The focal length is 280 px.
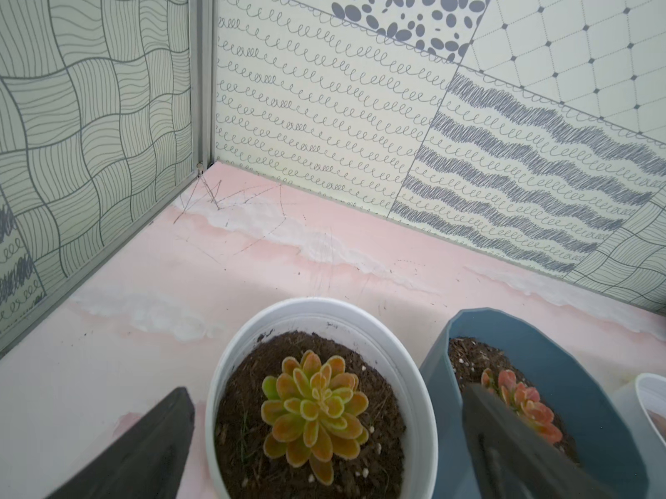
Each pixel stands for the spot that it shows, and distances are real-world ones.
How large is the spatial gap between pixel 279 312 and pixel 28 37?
29.6cm

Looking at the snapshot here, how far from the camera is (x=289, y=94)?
0.483 meters

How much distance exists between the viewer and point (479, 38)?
0.407 m

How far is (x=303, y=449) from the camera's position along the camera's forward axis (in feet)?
0.493

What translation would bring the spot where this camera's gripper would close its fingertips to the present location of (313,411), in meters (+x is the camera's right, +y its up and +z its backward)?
(-0.009, -0.035, -0.058)

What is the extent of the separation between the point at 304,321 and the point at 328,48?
1.356 feet

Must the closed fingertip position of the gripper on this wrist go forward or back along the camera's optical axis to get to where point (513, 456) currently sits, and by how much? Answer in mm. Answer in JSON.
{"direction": "back", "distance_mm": 22}

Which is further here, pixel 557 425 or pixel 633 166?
pixel 633 166

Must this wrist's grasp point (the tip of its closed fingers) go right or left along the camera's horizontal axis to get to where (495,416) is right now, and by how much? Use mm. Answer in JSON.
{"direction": "right", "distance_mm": 47}

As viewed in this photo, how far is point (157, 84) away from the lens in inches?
15.24

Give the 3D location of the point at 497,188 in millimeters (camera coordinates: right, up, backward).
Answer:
(310, 108, -533)

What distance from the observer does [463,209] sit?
1.855 ft

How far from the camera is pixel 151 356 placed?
0.854ft

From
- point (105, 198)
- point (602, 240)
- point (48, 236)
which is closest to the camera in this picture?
point (48, 236)

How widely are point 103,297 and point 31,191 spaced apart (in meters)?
0.115

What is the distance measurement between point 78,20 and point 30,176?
14.6 cm

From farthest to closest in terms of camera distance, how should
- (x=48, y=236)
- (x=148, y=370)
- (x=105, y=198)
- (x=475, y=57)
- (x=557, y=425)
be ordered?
(x=475, y=57)
(x=105, y=198)
(x=48, y=236)
(x=148, y=370)
(x=557, y=425)

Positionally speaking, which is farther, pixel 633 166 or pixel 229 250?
pixel 633 166

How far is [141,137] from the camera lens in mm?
388

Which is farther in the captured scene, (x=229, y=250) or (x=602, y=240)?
(x=602, y=240)

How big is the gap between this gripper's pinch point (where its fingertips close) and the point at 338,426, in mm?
73

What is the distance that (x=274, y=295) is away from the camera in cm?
35.0

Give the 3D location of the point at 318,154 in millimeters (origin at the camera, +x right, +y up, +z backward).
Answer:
(-29, 172, -538)

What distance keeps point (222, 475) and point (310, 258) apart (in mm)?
289

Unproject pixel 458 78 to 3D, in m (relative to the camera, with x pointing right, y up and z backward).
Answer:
(0.197, 0.252, -0.438)

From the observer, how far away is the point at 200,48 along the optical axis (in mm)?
435

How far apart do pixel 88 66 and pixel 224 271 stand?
24.4 centimetres
